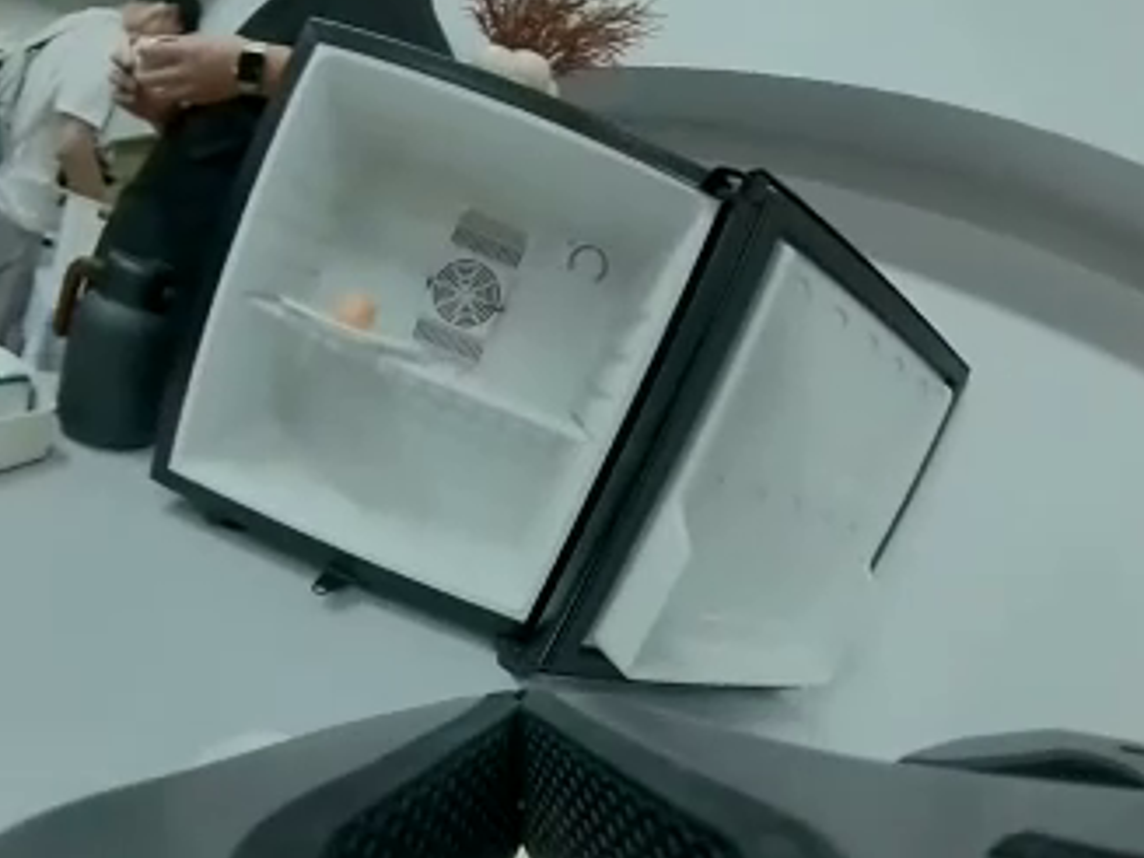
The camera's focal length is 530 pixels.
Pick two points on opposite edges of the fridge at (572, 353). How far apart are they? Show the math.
Actual span ≈ 45.7 cm
Endpoints: (466, 621), (654, 149)
Span in pixels = √((654 − 466)² + (621 − 149)²) = 508 px
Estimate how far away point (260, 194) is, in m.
0.42
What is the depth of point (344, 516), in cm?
51.8
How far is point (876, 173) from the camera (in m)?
0.61
